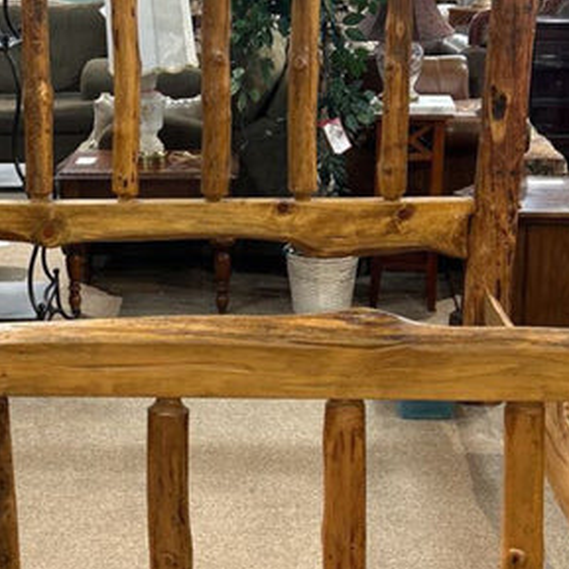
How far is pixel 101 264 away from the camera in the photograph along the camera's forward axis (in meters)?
5.46

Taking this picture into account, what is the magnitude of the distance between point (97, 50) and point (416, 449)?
4613 millimetres

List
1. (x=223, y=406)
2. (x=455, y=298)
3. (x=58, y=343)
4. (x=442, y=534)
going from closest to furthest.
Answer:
(x=58, y=343) → (x=442, y=534) → (x=223, y=406) → (x=455, y=298)

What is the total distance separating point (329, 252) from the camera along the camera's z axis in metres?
3.43

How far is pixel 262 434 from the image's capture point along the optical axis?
3.76 m

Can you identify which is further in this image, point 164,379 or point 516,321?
point 516,321

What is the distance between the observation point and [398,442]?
370cm

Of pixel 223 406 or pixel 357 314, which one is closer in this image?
pixel 357 314

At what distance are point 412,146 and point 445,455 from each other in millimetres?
1638

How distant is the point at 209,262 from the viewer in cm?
547

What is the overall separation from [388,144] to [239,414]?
1018 millimetres

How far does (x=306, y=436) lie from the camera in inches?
147

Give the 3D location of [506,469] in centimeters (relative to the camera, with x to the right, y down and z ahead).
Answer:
(30, 25, 182)

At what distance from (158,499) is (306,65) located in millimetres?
1690

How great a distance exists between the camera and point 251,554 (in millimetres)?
3009

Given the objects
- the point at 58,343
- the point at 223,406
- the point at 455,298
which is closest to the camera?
the point at 58,343

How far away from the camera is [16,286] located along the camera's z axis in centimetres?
488

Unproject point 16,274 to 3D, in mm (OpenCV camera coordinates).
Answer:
(-1111, -41, 5390)

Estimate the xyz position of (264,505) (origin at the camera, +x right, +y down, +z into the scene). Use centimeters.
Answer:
(-5, 55, 328)

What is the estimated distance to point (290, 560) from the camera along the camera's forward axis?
2.98m

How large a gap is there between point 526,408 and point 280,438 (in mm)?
1998

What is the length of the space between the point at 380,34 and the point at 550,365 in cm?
493

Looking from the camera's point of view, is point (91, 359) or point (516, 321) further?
point (516, 321)
